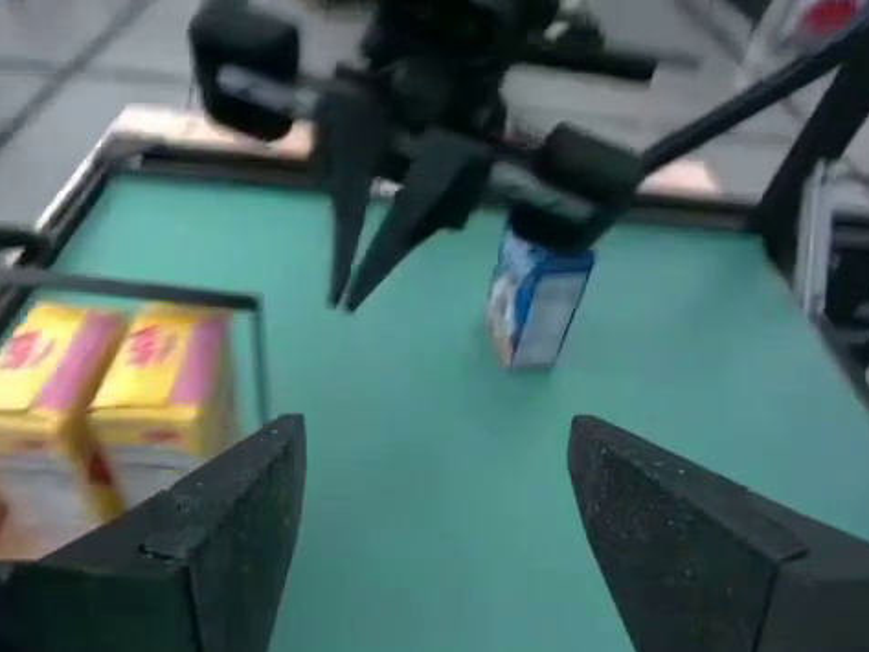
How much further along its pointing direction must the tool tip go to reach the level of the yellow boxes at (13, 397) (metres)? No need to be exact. Roughly 0.11 metres.
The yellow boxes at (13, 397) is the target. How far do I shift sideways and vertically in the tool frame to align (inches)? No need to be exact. The gripper should go 6 inches to the left and 2 inches down.
